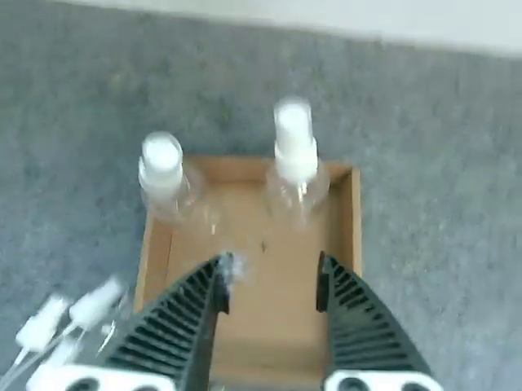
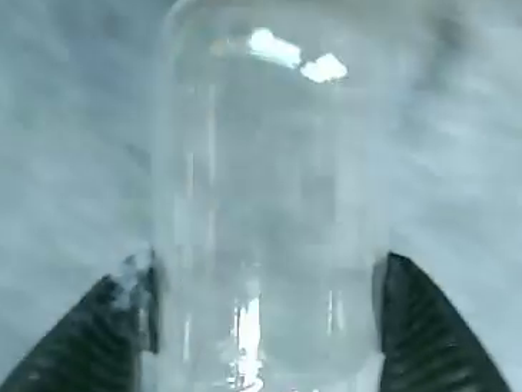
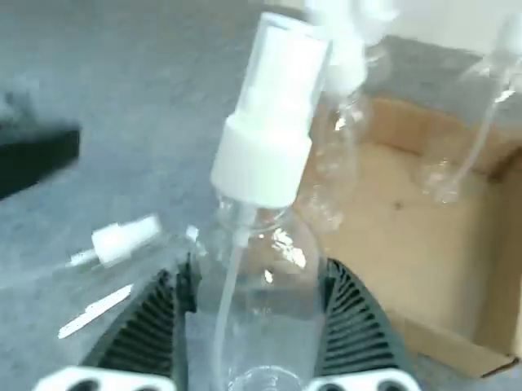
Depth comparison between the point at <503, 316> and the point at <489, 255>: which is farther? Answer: point at <489, 255>
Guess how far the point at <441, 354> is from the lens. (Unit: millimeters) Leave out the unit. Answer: 191
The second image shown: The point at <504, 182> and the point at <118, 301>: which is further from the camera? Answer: point at <504, 182>
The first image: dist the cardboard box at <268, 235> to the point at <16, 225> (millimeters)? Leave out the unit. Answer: 217
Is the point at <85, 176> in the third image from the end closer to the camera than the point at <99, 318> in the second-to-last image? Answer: no
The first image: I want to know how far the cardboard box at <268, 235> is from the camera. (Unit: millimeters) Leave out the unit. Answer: 300
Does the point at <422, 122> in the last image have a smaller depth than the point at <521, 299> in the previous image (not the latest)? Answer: no
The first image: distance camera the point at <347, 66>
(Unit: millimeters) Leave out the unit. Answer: 343
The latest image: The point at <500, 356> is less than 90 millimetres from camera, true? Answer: no
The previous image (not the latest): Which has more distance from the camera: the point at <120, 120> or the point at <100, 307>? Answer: point at <120, 120>
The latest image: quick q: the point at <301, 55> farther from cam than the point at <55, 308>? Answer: no
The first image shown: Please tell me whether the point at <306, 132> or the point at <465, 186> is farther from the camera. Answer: point at <465, 186>
